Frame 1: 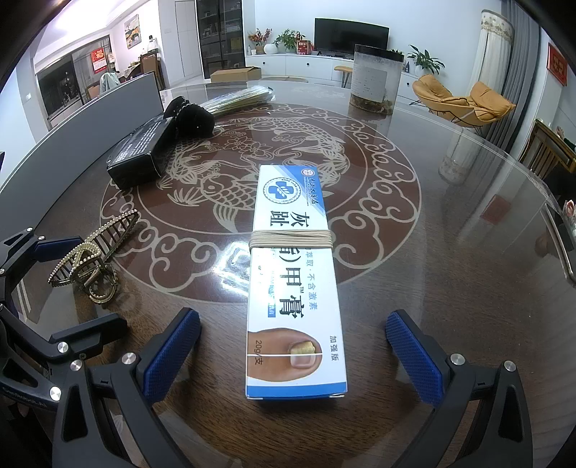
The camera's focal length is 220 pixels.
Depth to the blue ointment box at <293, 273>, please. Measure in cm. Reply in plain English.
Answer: The blue ointment box at <293, 273> lies at roughly 10.7 cm from the camera.
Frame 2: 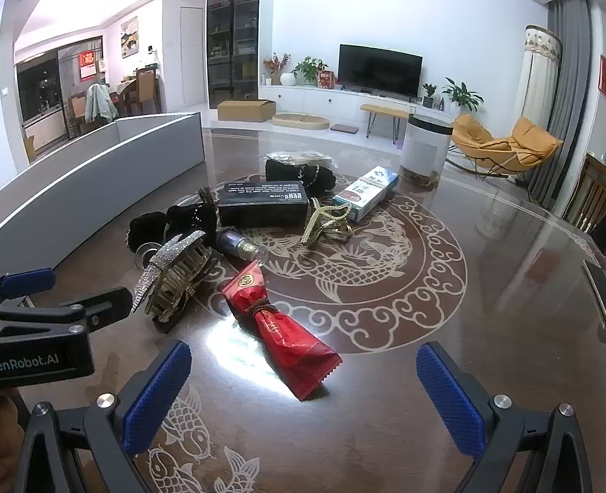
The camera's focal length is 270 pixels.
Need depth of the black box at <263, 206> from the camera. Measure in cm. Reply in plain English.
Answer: The camera depth at the black box at <263, 206> is 30.5 cm.
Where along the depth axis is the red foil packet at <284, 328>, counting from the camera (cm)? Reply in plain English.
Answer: The depth of the red foil packet at <284, 328> is 18.7 cm.
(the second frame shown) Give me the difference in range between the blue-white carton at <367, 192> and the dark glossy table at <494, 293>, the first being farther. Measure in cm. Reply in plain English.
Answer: The blue-white carton at <367, 192> is farther from the camera than the dark glossy table at <494, 293> by 10.5 cm.
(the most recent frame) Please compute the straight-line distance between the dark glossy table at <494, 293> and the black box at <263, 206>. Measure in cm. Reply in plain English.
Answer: Measured point to point, the dark glossy table at <494, 293> and the black box at <263, 206> are 28.9 cm apart.
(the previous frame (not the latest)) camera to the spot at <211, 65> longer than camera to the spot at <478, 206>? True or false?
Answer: true
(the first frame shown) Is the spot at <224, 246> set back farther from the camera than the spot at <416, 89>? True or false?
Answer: false
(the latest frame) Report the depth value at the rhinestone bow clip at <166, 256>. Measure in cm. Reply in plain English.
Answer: The distance between the camera and the rhinestone bow clip at <166, 256> comes out to 21.0 cm.
